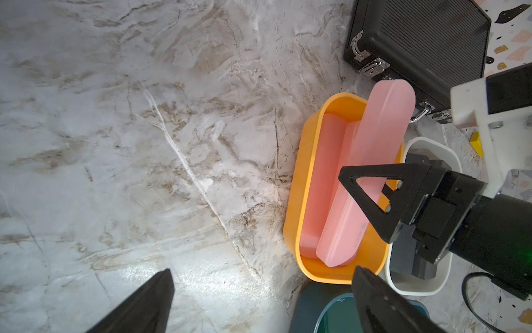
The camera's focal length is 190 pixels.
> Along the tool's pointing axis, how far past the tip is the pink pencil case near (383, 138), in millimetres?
134 millimetres forward.
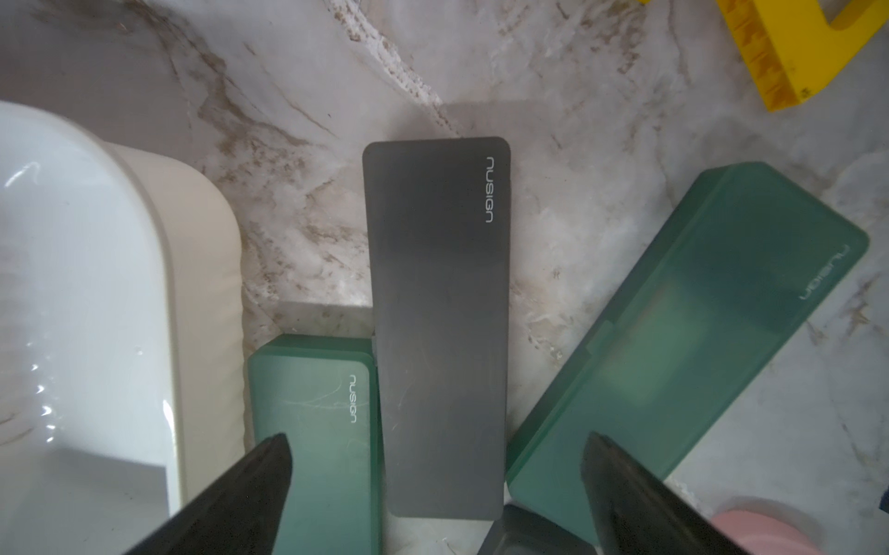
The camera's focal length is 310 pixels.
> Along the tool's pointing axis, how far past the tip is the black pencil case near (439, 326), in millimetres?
71 millimetres forward.
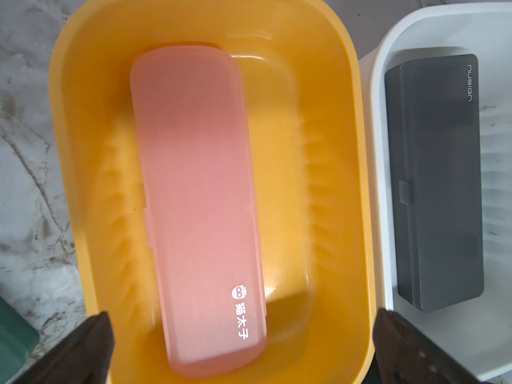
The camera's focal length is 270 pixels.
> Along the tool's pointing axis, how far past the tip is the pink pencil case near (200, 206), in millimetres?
93 millimetres forward.
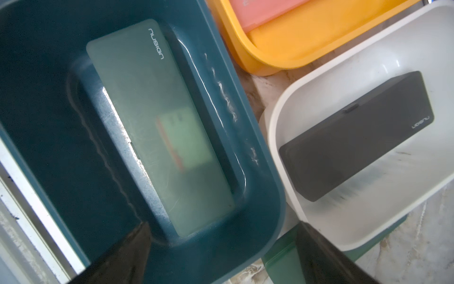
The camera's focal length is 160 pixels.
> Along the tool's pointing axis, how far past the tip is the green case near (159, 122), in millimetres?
85 millimetres forward.
